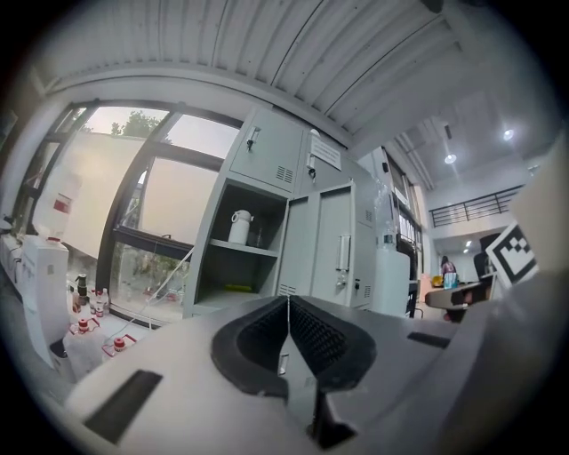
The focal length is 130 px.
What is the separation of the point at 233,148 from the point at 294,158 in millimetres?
270

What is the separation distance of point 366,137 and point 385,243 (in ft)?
4.453

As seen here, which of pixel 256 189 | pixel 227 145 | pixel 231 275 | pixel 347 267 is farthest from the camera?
pixel 227 145

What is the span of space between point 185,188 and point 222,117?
0.989m

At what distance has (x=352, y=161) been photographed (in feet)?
2.608

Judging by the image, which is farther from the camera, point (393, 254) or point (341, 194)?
point (393, 254)

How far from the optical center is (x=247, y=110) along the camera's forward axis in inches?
46.28

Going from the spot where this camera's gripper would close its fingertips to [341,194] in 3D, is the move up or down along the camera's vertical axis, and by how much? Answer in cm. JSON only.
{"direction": "up", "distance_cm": 15.8}

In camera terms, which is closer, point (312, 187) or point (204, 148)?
point (312, 187)

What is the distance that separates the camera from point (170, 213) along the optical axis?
981 mm

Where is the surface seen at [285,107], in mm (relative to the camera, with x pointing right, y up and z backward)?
(-8, 1365, -1186)

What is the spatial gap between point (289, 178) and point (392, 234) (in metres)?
0.868

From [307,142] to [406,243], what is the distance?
2298 mm

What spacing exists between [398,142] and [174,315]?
5740mm

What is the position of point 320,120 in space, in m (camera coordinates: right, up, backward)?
(0.403, 1.298, -1.310)

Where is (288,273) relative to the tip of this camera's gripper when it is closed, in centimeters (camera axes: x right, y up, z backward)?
(-0.2, -8.9, -31.4)

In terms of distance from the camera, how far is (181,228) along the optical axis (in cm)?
101.0

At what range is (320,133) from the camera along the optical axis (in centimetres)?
143.2

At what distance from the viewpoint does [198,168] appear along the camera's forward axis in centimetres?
111.2

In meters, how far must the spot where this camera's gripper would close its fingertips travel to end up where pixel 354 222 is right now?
0.273

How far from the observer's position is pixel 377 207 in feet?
3.009

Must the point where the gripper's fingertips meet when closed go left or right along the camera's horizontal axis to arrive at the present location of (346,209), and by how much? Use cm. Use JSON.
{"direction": "right", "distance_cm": 15.7}

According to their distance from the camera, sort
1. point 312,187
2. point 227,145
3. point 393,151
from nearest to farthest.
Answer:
point 312,187
point 227,145
point 393,151

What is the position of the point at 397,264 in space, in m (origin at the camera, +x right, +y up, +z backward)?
(0.761, -0.239, -0.750)

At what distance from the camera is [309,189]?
22.66 inches

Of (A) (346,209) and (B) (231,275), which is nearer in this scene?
(A) (346,209)

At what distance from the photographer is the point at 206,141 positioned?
1143mm
